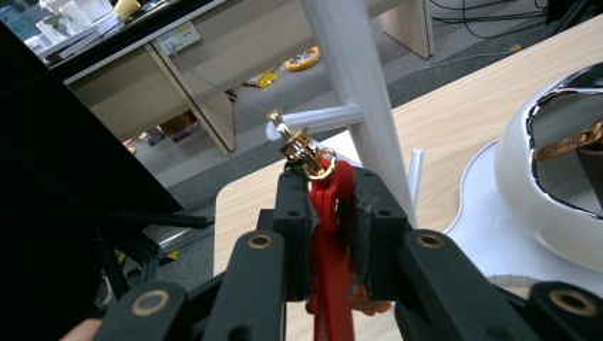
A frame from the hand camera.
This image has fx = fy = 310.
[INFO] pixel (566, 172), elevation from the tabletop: 8.2 cm
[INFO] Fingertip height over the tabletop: 17.8 cm
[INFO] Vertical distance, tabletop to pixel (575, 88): 11.7 cm
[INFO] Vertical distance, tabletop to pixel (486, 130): 0.0 cm
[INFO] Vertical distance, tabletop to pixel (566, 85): 11.7 cm
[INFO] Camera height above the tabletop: 25.8 cm
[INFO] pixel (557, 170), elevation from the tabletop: 8.5 cm
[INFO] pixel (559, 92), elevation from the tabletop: 11.6 cm
